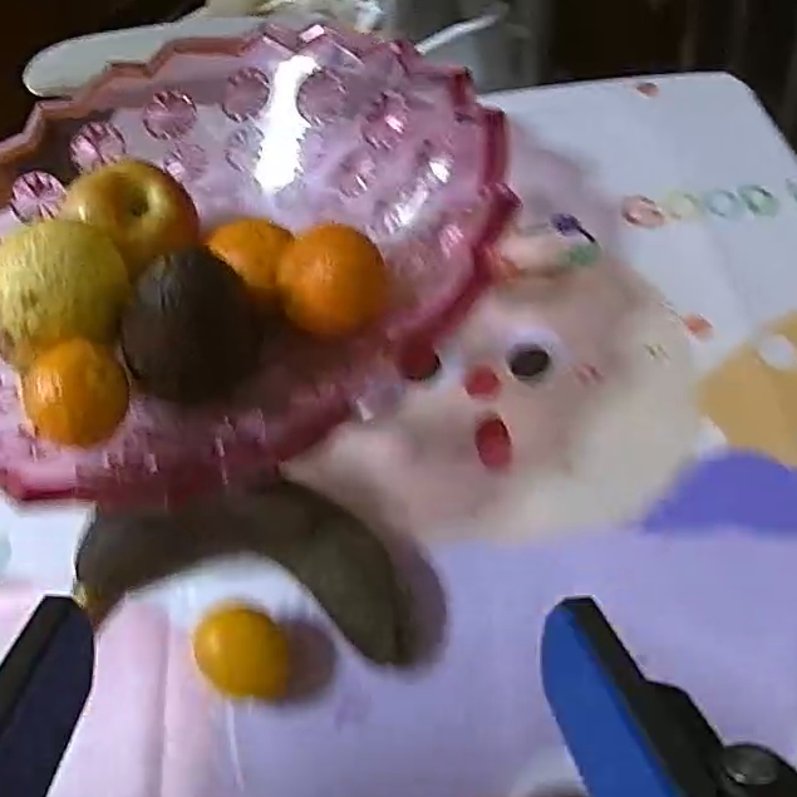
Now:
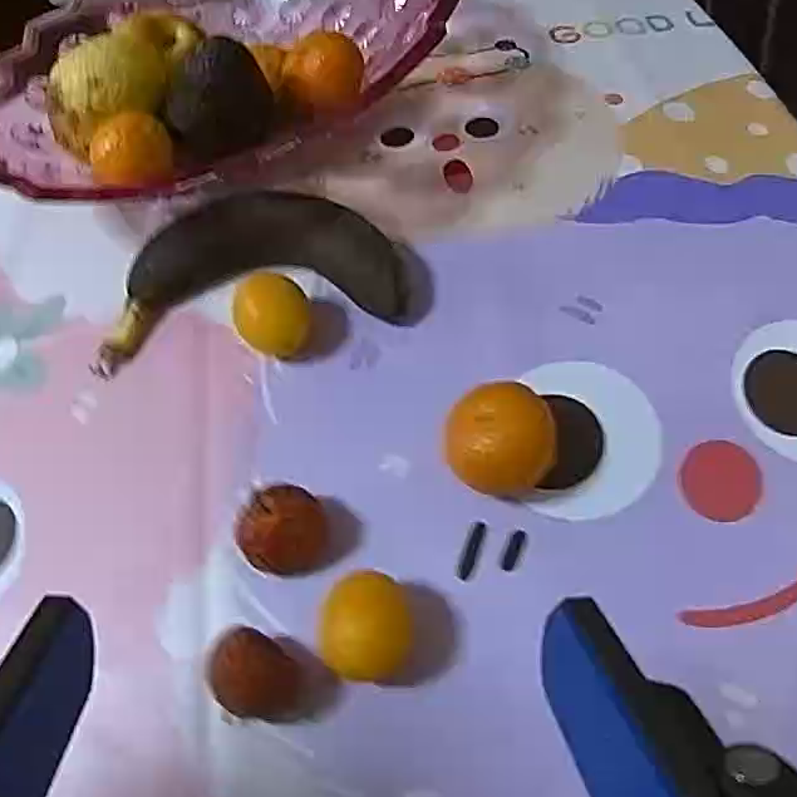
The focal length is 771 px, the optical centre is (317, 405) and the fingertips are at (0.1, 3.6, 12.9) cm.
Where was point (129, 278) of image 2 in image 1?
[77, 555]
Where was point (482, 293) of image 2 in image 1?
[507, 631]
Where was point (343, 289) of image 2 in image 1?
[331, 614]
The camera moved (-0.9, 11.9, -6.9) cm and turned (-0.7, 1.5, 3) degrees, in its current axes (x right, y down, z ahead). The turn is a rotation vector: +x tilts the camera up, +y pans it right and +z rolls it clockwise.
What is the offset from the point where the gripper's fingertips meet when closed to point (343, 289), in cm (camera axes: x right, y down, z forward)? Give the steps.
Match in image 1: (331, 614)
Lens distortion: small
Corrected for the turn = (331, 614) rotated by (0.7, -1.5, -3) degrees = (321, 603)
Disparity in y = 603 - 289 = 314 px
Pixels from centre = 603 - 405 = 198 px
Depth = (focal length × move down - pixels from centre × move ahead) / disparity = (771 × 11.9 - 198 × (-6.9)) / 314 = (9174.9 - (-1366.2)) / 314 = 10541.1 / 314 = 33.6 cm
Right of the camera = (x - centre x) × depth / focal length = (343 - 317) × 33.6 / 771 = 1.1 cm
Down from the camera = (y - centre y) × depth / focal length = (289 - 405) × 33.6 / 771 = -5.1 cm
Offset = (right, down, depth) - fingertips = (1.1, -5.1, 33.6) - (0.1, 3.6, 12.9) = (1.0, -8.7, 20.7) cm
If I closed now, would that point be between the fingertips? no
